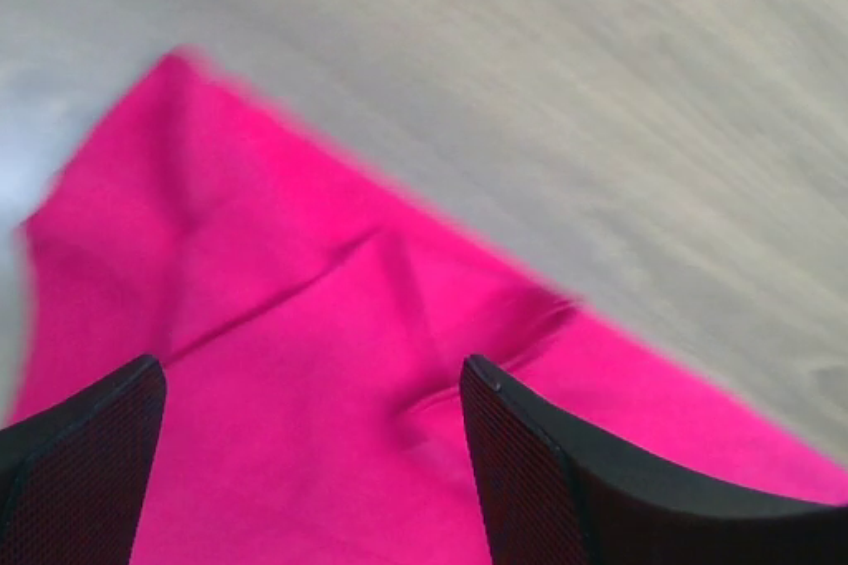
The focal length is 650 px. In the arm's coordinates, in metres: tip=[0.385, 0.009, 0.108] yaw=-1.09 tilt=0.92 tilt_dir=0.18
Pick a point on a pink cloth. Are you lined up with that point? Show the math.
Pink cloth: pixel (310, 310)
Spot straight below the gripper: (228, 331)
Offset right in the picture ≈ 0.031 m
Offset up in the picture ≈ 0.006 m
Picture right, in the arm's axes = (cos(yaw), sin(yaw)) = (cos(-1.09), sin(-1.09)) = (0.462, -0.887)
Picture up, in the arm's axes = (-sin(yaw), cos(yaw)) = (0.887, 0.462)
Move = offset right × picture right + offset up × picture up = 0.031 × (0.462, -0.887) + 0.006 × (0.887, 0.462) = (0.020, -0.025) m
Target = tip + move = (0.385, 0.009) + (0.020, -0.025) = (0.405, -0.016) m
Length of the move = √(0.020² + (-0.025)²) = 0.032 m
Lined up (within 0.02 m)? 0.032 ≥ 0.02, so no
